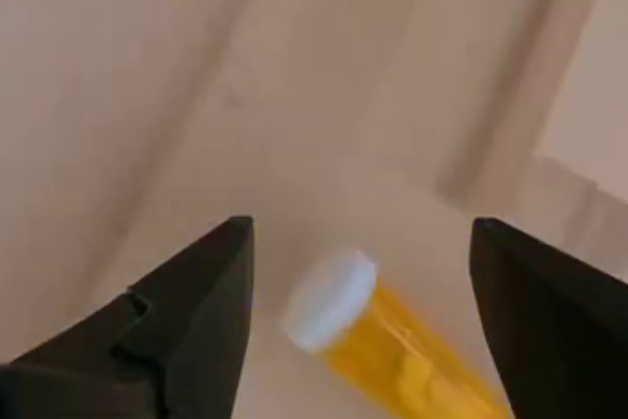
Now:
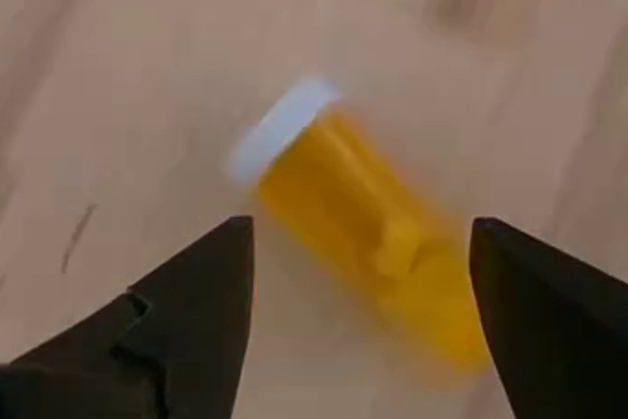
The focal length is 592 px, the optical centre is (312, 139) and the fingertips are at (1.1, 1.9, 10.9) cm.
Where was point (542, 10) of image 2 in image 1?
[522, 189]
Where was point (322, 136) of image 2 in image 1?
[379, 318]
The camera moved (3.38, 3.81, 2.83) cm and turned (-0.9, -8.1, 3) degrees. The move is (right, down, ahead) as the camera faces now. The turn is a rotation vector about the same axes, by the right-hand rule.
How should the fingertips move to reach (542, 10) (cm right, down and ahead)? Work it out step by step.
Same point in image 1: (522, 189)
Lens distortion: small
With the camera's turn undone = (522, 189) rotated by (0.9, 8.1, -3) degrees = (624, 169)
Parallax in y = 169 − 10 = 159 px
Pixels from centre = 169 − 139 = 30 px
Depth = (focal length × move down − pixels from centre × move ahead) / parallax = (592 × 3.81 − 30 × 2.83) / 159 = (2255.52 − 84.9) / 159 = 2170.62 / 159 = 13.7 cm
Right of the camera = (x − centre x) × depth / focal length = (542 − 312) × 13.7 / 592 = 5.3 cm
Down from the camera = (y − centre y) × depth / focal length = (10 − 139) × 13.7 / 592 = -3.0 cm
Offset = (right, down, depth) − fingertips = (5.3, -3.0, 13.7) − (1.1, 1.9, 10.9) = (4.2, -4.9, 2.8) cm
Is that point where the fingertips would close? no
